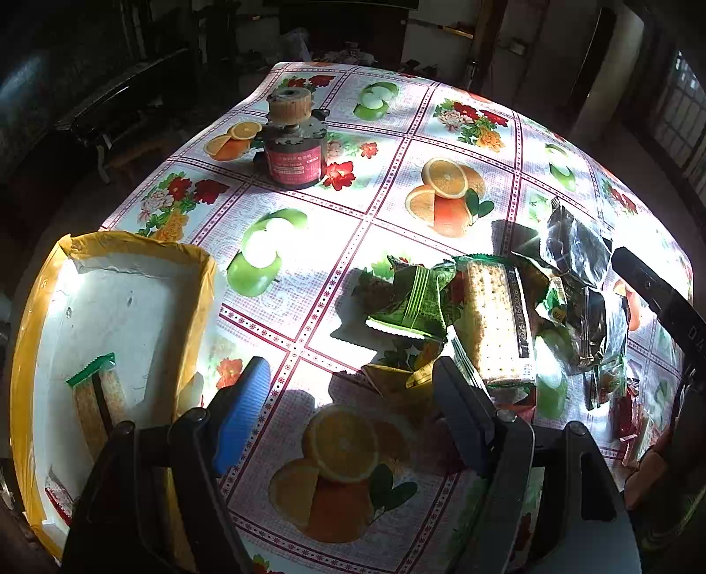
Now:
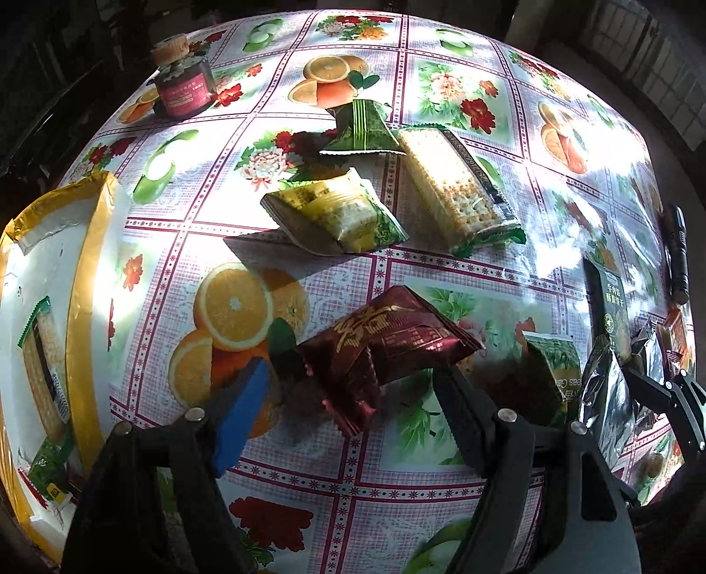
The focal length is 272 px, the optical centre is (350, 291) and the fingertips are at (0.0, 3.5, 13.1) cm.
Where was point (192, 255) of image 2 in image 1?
[303, 385]
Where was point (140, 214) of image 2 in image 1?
[239, 307]
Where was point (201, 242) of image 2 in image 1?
[315, 374]
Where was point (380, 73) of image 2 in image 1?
[495, 199]
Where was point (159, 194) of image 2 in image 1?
[261, 290]
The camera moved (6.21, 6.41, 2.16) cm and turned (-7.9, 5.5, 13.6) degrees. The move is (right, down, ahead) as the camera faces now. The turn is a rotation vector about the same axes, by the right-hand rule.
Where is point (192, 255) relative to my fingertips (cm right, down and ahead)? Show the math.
Match in image 1: (303, 385)
Lens distortion: too large to triangulate
Estimated depth: about 14.1 cm
Right of the camera: about -9.4 cm
Down from the camera: about -2.1 cm
From the fingertips = (right, down, depth) - fingertips = (-9.4, -2.1, 14.1) - (0.0, 3.5, 13.1) = (-9.4, -5.6, 1.0) cm
Would closing now pinch that exact spot? no
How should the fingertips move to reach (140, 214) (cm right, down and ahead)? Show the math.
Match in image 1: (239, 307)
Lens distortion: too large to triangulate
Estimated depth: about 15.1 cm
Right of the camera: about -15.5 cm
Down from the camera: about -5.7 cm
From the fingertips = (right, down, depth) - fingertips = (-15.5, -5.7, 15.1) - (0.0, 3.5, 13.1) = (-15.5, -9.2, 2.0) cm
Would closing now pinch that exact spot? no
